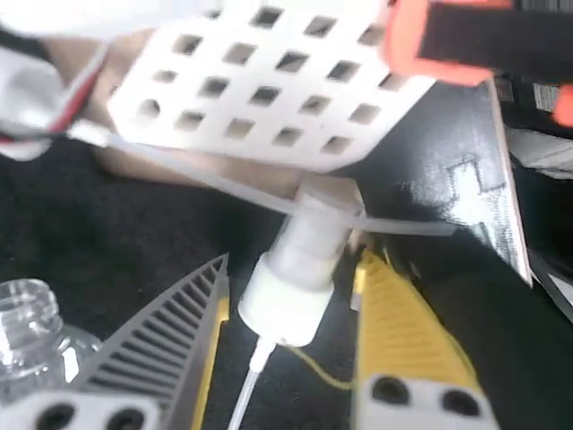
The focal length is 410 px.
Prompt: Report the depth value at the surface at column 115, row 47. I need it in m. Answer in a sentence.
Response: Looking through the camera, the surface at column 115, row 47 is about 0.110 meters away.

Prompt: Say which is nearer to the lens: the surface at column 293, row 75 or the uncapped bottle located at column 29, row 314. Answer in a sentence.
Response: In the depth comparison of the surface at column 293, row 75 and the uncapped bottle located at column 29, row 314, the closer one is the surface at column 293, row 75.

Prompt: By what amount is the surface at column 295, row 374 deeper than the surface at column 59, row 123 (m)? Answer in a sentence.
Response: Along the depth axis, the surface at column 295, row 374 lies beyond the surface at column 59, row 123 by 0.063 meters.

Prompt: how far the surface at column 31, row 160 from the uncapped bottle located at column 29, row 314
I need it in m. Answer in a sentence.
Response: Taking depth into account, the surface at column 31, row 160 and the uncapped bottle located at column 29, row 314 are 0.046 meters apart.

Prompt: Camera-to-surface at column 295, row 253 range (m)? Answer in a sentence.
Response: The surface at column 295, row 253 sits 0.115 meters from the camera.

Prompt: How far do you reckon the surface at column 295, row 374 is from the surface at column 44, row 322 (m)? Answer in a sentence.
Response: distance from the surface at column 295, row 374 to the surface at column 44, row 322 is roughly 0.083 meters

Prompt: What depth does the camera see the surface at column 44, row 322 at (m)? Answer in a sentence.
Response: Looking through the camera, the surface at column 44, row 322 is about 0.117 meters away.

